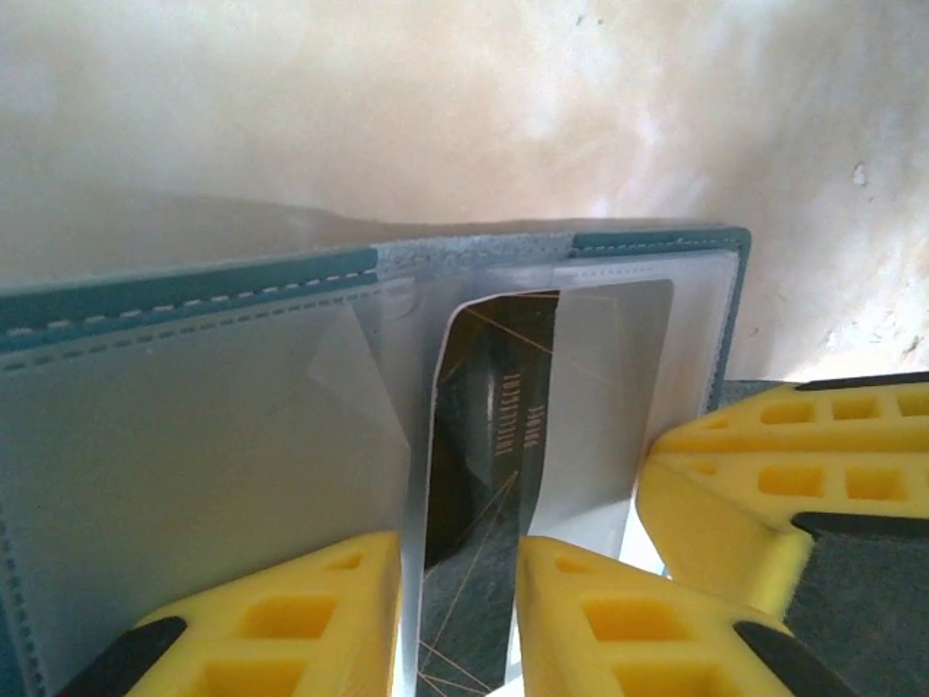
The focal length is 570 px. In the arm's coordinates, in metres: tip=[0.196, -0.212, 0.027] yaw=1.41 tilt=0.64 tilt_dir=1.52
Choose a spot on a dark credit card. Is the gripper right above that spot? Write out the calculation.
Dark credit card: pixel (486, 421)
Going straight down, the gripper lands at: (449, 551)
Error right in the picture ≈ 0.007 m
Error up in the picture ≈ 0.022 m
Picture right, in the arm's axes = (cos(yaw), sin(yaw)) = (cos(1.41), sin(1.41)) = (0.160, 0.987)
Picture up, in the arm's axes = (-sin(yaw), cos(yaw)) = (-0.987, 0.160)
Move = error right × picture right + error up × picture up = 0.007 × (0.160, 0.987) + 0.022 × (-0.987, 0.160) = (-0.021, 0.010) m
Goal = tip + move = (0.196, -0.212) + (-0.021, 0.010) = (0.175, -0.202) m
Distance to move = √((-0.021)² + 0.010²) = 0.023 m
Lined up (within 0.02 m)? 0.023 ≥ 0.02, so no
